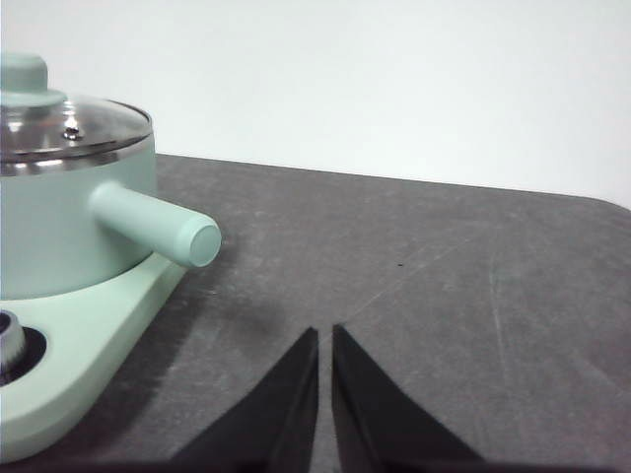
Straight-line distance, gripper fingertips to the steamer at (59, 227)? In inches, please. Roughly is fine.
9
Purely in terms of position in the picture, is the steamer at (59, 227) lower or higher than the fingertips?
higher
